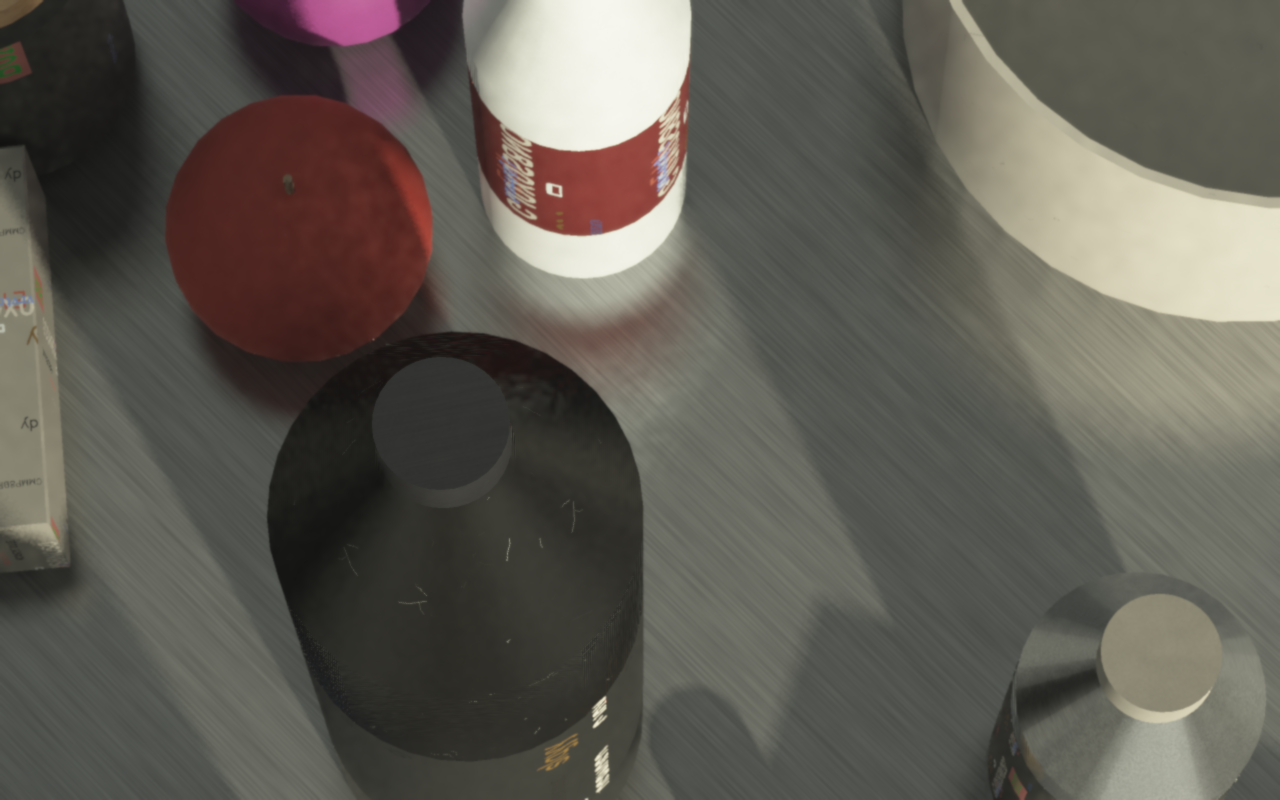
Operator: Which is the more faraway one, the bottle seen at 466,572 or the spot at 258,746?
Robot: spot at 258,746
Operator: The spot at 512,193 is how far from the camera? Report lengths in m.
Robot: 1.28
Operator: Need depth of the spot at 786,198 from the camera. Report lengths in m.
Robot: 1.34
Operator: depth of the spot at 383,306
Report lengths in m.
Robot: 1.28
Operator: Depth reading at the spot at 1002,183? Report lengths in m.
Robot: 1.30
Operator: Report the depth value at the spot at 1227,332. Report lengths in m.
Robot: 1.33
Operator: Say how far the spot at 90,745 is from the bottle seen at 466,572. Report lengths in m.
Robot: 0.29
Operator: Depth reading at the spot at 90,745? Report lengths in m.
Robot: 1.29
